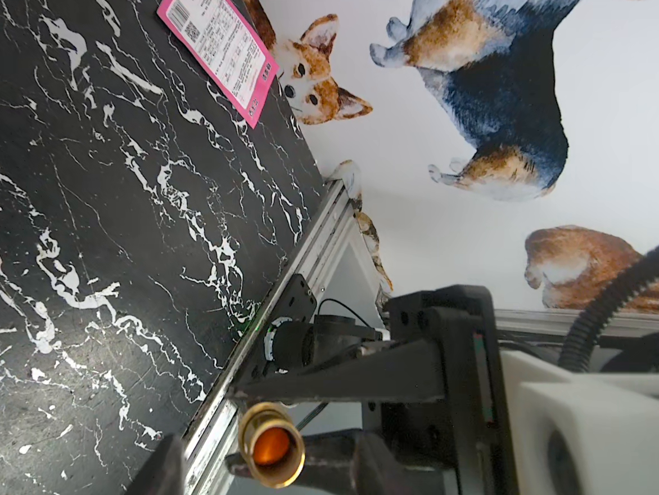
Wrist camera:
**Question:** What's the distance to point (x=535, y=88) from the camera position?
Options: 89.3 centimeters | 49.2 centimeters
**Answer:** 49.2 centimeters

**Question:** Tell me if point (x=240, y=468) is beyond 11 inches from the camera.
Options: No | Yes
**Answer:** No

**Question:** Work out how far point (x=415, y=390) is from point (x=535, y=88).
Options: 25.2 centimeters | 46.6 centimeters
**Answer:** 46.6 centimeters

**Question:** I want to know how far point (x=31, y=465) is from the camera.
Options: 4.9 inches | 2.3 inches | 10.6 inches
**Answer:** 10.6 inches

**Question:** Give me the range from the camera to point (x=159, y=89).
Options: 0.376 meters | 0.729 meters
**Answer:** 0.376 meters

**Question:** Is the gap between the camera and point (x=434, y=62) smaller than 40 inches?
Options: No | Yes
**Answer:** Yes

